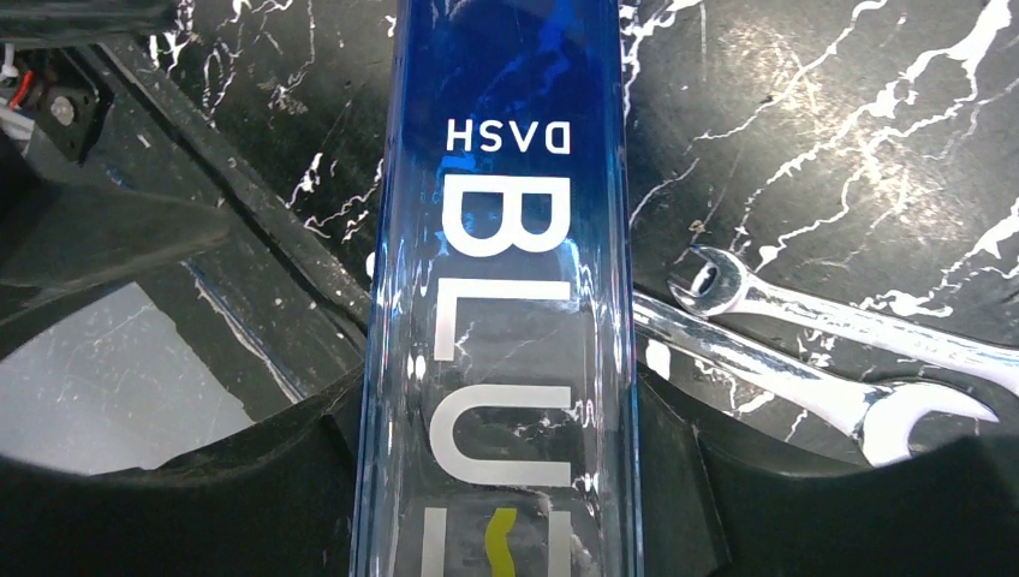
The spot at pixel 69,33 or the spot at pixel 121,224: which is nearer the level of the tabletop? spot at pixel 121,224
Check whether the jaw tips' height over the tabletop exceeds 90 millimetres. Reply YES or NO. YES
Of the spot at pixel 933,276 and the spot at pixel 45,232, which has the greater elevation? spot at pixel 45,232
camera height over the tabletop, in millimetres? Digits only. 250
